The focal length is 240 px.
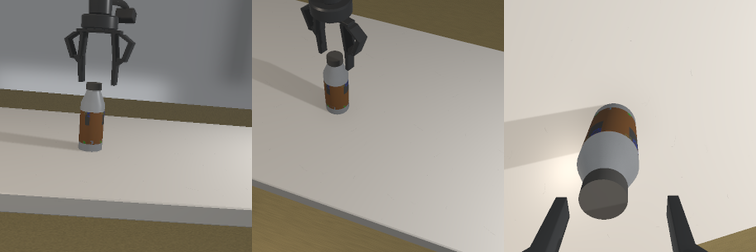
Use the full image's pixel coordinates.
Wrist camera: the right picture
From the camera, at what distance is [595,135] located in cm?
18.5

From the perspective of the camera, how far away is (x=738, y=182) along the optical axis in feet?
0.98

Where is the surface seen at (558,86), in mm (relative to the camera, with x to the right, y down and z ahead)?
(-73, -40, 255)

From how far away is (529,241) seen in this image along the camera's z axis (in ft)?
1.08

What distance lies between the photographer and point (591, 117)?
268 millimetres

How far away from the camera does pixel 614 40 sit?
0.24 meters

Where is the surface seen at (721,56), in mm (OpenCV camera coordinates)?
(93, -70, 245)

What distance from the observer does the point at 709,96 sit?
0.852 ft

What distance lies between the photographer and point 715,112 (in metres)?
0.27

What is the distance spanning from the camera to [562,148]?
0.920ft

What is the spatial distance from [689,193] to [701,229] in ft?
0.21
